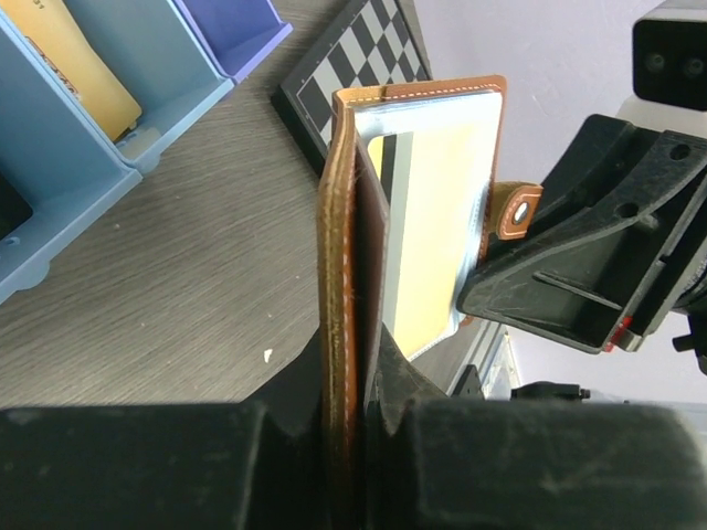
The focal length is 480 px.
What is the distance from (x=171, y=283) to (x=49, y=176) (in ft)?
0.32

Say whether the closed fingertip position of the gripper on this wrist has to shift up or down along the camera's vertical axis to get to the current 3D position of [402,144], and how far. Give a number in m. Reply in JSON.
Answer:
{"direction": "up", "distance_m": 0.052}

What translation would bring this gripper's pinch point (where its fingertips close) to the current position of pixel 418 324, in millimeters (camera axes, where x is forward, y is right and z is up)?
(22, 25, -3)

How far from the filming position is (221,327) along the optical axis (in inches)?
11.69

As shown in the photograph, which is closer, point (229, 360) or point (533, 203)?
point (533, 203)

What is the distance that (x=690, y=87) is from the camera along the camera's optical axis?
8.34 inches

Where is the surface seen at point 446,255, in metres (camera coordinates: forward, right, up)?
(0.167, 0.033, 0.003)

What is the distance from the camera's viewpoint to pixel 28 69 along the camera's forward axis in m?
0.15

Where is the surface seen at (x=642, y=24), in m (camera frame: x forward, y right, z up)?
(0.213, 0.132, 0.109)

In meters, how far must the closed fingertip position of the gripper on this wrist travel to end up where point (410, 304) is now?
0.03

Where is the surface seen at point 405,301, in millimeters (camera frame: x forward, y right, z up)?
(162, 18, -13)

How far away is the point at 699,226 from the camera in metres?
0.20

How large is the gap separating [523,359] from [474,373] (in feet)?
0.79

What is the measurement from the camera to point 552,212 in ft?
0.68

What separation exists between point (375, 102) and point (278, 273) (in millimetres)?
241

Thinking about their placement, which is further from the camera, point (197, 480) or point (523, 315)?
point (523, 315)

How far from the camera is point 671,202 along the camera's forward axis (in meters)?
0.20

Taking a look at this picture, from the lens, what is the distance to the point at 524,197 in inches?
7.19

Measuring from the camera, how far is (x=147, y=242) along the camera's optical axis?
0.858ft

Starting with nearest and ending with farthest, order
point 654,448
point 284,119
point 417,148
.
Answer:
point 654,448, point 417,148, point 284,119

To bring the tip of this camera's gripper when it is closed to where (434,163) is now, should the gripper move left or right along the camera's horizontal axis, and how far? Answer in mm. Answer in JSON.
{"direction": "right", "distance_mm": 26}

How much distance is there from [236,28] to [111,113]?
3.97 inches

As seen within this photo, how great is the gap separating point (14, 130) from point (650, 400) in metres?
0.89

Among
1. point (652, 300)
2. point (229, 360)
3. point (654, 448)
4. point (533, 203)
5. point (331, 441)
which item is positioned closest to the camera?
point (654, 448)

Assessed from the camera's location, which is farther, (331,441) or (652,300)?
(652,300)

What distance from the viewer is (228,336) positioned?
0.30 meters

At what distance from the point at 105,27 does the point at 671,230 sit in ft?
0.87
